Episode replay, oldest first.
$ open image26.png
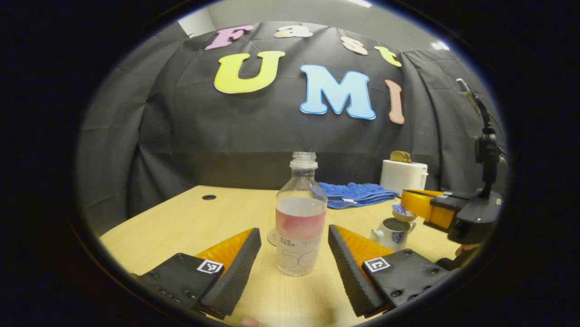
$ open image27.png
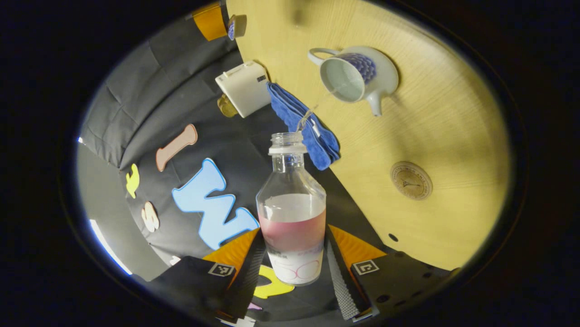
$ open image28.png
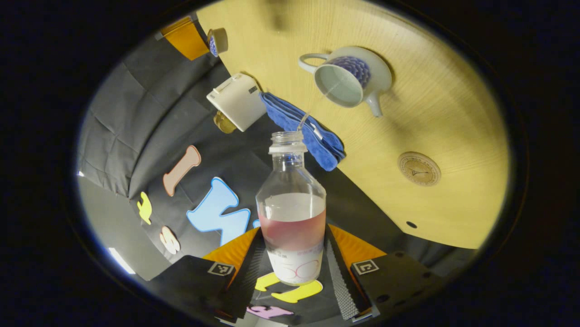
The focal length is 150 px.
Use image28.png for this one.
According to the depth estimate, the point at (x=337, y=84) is 13.7 cm from the camera.
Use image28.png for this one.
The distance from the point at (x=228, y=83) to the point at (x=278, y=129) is 28.5 cm.
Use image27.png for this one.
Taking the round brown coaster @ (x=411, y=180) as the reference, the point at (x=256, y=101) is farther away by 29.5 cm.
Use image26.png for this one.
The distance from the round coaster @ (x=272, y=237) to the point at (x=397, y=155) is 65.3 cm.
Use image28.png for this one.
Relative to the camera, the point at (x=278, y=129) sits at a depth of 57.1 cm.
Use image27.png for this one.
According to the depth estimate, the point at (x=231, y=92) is 39.3 cm from the camera.
